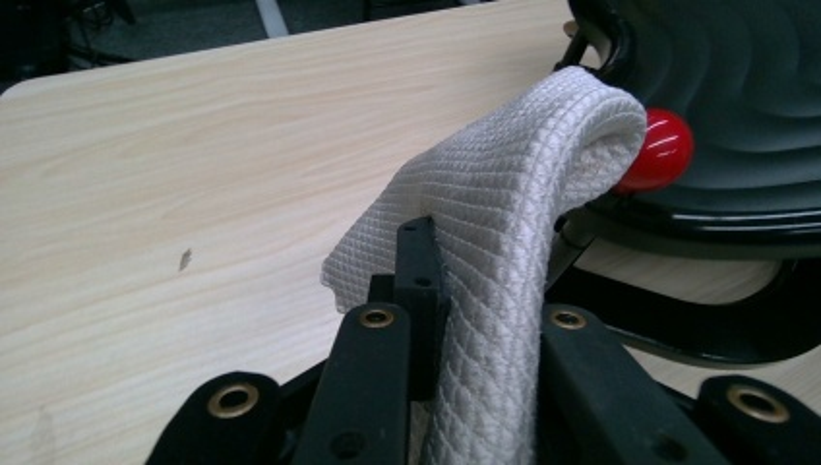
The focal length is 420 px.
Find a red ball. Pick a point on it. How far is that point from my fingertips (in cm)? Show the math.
Where the fingertips would meet: at (445, 260), depth ≈ 11.4 cm
Red ball: at (657, 150), depth ≈ 15.6 cm
Forward = object depth − fingertip depth = 15.6 − 11.4 = 4.2 cm
Right of the fingertips ≈ 8.3 cm
Down from the fingertips ≈ -3.8 cm
Distance = √(forward² + right² + down²) = √(4.2² + 8.3² + (-3.8)²) = 10.0 cm
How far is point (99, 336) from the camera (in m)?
0.241
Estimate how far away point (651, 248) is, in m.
0.178
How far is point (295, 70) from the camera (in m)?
0.384
